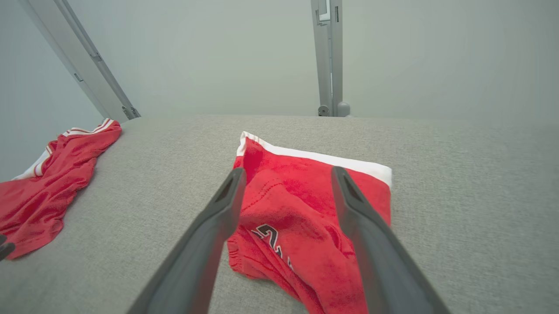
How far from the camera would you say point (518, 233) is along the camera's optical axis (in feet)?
0.586

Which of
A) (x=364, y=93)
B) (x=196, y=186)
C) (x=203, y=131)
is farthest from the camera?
(x=364, y=93)

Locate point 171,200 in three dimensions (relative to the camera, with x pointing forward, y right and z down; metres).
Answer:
(0.287, -0.143, 0.060)

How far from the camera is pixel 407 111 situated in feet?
1.851

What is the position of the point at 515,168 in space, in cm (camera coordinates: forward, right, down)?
(22.9, 26.7, 1.4)

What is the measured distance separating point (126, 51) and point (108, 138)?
0.473 meters

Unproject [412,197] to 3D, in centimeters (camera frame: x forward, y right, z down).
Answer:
(22.4, 14.1, 4.4)

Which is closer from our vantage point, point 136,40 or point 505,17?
point 505,17

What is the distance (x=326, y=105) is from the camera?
63.3 centimetres

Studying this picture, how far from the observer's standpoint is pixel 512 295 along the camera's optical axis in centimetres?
14.8

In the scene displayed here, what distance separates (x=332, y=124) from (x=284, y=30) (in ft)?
1.062

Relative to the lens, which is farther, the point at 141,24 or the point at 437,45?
the point at 141,24

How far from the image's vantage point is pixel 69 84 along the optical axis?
797 millimetres

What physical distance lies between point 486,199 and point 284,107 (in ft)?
1.759

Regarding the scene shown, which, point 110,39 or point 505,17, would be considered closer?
point 505,17

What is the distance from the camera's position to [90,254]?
25.0 centimetres

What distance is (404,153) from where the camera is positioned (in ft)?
0.898

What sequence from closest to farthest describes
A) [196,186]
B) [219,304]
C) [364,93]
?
[219,304] → [196,186] → [364,93]

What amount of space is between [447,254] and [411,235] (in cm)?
3.0

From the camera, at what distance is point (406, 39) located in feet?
1.518

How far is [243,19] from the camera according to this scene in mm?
549

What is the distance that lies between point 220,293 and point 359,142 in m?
0.248

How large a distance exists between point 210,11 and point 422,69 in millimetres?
551
